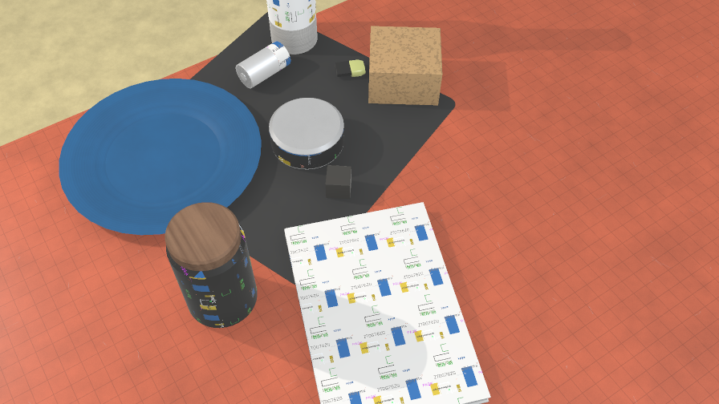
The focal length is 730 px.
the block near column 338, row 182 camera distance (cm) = 79.3
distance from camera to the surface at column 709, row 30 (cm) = 97.3
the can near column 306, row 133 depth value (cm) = 82.0
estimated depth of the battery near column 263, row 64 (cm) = 89.0
